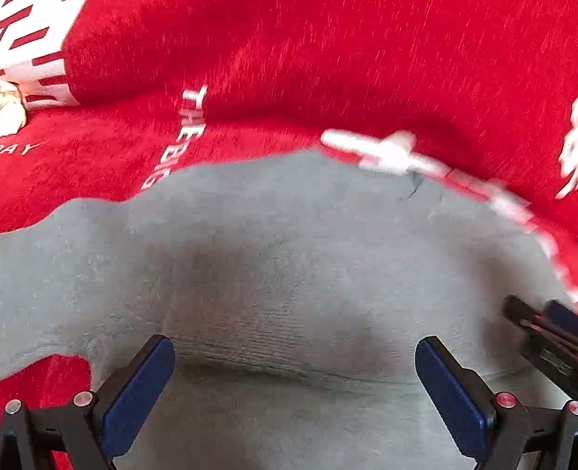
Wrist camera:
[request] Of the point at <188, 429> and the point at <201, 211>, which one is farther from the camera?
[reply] point at <201, 211>
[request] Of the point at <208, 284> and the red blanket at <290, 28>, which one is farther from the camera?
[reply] red blanket at <290, 28>
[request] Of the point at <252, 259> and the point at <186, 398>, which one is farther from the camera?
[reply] point at <252, 259>
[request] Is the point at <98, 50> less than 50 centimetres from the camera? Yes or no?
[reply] yes
